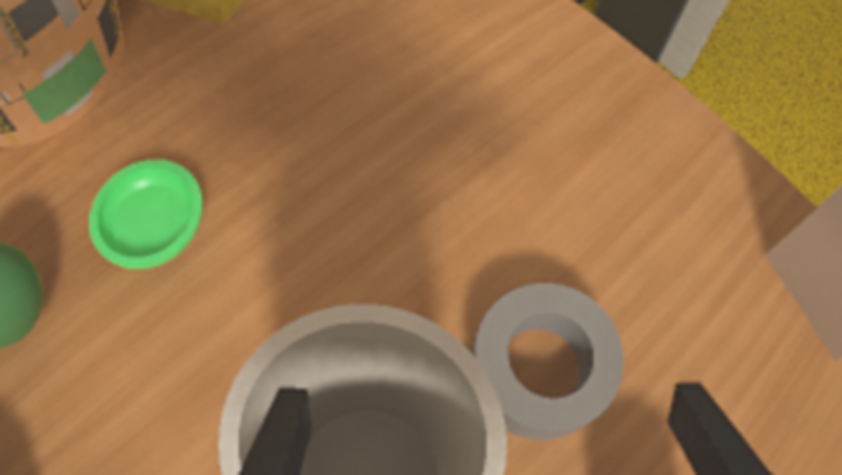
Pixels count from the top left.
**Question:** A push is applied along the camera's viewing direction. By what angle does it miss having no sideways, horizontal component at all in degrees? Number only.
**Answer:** 27

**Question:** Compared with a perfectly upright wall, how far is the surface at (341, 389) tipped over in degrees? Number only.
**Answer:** 3

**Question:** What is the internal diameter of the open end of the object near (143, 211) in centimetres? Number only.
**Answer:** 4.2

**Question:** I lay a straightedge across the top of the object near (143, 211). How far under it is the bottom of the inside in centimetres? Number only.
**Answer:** 0.8

